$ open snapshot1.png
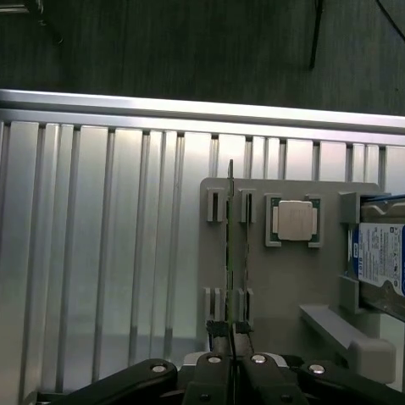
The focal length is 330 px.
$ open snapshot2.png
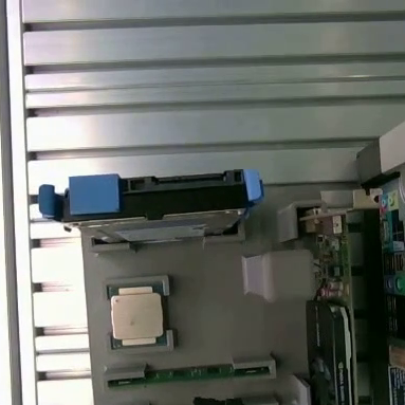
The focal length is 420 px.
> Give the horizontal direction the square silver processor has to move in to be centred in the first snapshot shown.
left
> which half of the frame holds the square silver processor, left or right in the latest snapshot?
left
